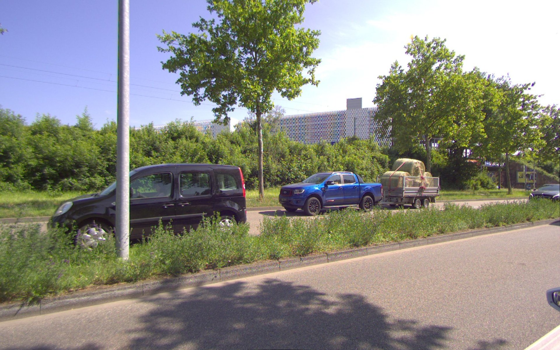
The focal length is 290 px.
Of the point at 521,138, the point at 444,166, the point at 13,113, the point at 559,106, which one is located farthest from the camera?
the point at 444,166

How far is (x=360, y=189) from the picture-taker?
13.3 metres

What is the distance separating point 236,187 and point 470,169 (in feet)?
159

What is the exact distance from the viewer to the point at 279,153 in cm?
3320

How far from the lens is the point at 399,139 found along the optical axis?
22.6m

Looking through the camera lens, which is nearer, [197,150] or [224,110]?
[224,110]

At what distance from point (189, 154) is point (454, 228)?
20.6 metres

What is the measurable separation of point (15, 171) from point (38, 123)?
6.37 metres

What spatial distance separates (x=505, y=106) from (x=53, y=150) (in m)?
38.9

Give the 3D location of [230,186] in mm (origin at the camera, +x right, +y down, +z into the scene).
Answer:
(-1511, 259, 8451)

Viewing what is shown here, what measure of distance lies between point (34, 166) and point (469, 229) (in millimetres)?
25093

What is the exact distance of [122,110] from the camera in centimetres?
427

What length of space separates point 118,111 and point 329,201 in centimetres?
948

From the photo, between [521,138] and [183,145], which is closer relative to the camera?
[183,145]

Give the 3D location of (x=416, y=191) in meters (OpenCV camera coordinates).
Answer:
(7.34, 0.75, 15.66)

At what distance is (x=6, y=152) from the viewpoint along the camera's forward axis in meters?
19.2

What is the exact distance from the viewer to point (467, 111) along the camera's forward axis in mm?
19224

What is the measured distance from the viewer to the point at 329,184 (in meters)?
12.5

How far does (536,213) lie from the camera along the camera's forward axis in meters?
10.6

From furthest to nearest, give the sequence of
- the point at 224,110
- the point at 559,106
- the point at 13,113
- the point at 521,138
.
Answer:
the point at 559,106
the point at 521,138
the point at 13,113
the point at 224,110

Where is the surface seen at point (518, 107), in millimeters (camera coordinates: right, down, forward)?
(24273, -6845, 29450)

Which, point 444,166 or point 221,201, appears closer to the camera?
point 221,201

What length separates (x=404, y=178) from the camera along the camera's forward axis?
1561 centimetres
